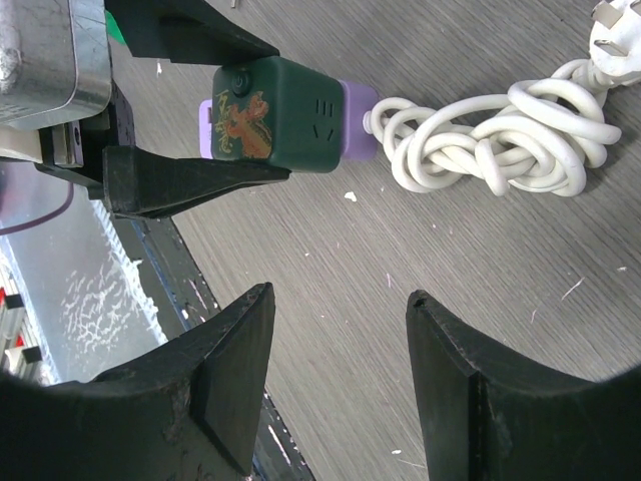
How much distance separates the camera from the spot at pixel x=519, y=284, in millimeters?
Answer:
235 millimeters.
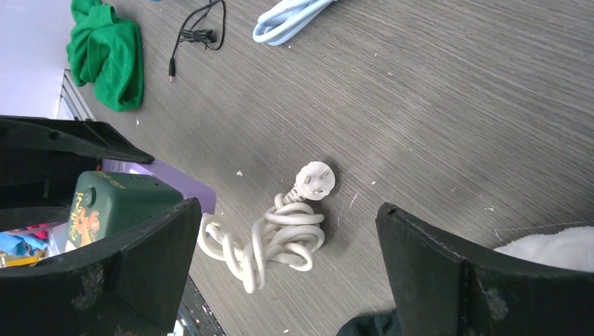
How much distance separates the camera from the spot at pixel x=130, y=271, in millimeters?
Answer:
86 millimeters.
